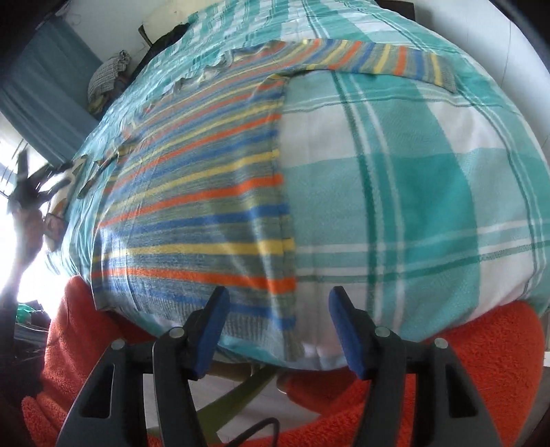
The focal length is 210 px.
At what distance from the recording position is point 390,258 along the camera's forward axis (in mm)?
134

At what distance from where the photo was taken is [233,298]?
0.535 ft

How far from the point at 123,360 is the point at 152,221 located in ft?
0.618

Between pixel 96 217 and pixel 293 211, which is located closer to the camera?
pixel 293 211

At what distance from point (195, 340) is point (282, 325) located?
86 millimetres

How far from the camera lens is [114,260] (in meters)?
0.226

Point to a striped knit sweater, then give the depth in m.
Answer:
(206, 192), 0.194 m

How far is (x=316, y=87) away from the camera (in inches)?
8.53

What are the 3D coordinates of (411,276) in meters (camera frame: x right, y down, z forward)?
(0.094, 0.028, 0.127)

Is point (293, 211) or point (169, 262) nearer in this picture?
point (293, 211)

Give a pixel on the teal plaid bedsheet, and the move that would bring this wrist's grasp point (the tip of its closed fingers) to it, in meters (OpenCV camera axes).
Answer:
(412, 192), offset (0.104, -0.071, 0.010)

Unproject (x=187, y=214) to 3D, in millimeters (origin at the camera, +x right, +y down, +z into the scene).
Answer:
(-88, -22, 193)

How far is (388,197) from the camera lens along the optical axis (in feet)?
0.473

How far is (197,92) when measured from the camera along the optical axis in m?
0.310

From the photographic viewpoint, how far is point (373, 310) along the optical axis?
134mm

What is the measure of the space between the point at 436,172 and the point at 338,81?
0.170m

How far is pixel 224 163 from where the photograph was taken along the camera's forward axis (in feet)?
0.656

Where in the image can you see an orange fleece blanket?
(481, 371)

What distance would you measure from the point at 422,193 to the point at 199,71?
1.737 feet
